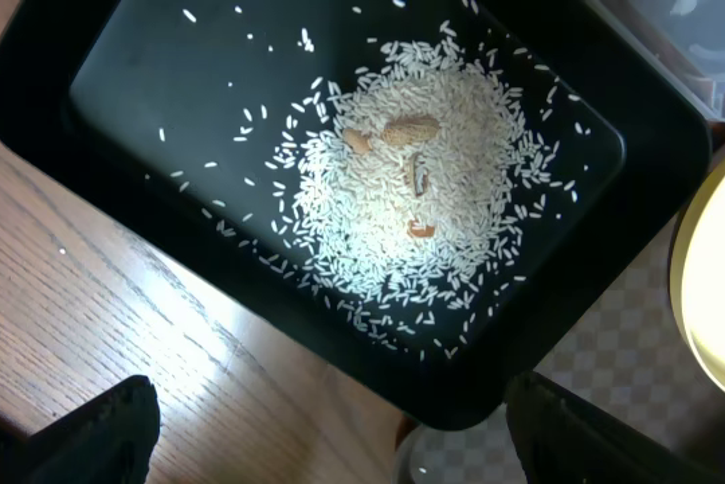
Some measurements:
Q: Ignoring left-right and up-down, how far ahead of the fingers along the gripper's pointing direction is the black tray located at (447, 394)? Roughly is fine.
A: I'd say 11 cm.
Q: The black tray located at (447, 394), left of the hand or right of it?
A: I'd say right.
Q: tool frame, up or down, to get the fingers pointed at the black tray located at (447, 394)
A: Go down.
